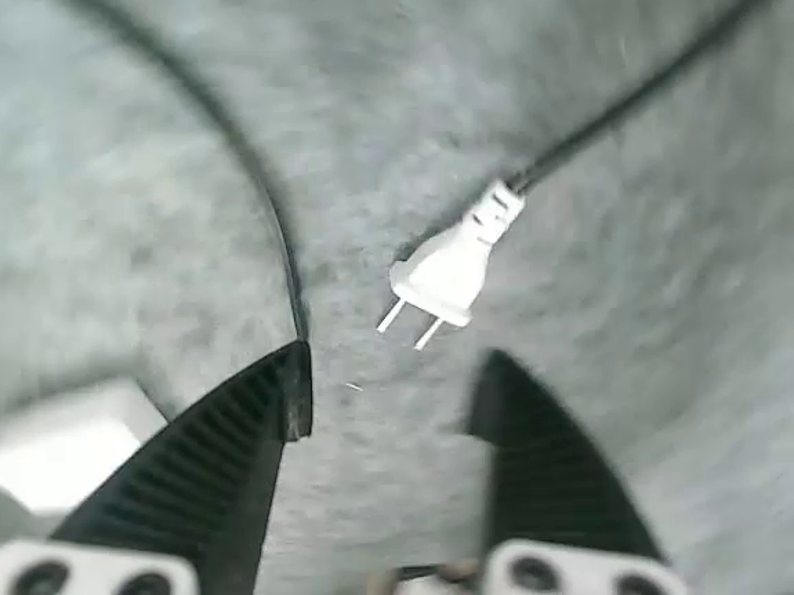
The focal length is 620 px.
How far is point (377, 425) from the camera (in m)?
0.215
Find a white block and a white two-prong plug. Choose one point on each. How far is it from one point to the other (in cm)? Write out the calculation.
White block: at (50, 453), depth ≈ 18.7 cm
White two-prong plug: at (442, 276), depth ≈ 17.6 cm
Gap across the image ≈ 12.8 cm
Depth gap = 18.7 - 17.6 = 1.1 cm
Total distance = √(gap across the image² + depth gap²) = √(12.8² + 1.1²) = 12.8 cm
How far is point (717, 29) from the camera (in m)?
0.143
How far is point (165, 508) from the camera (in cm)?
8.5
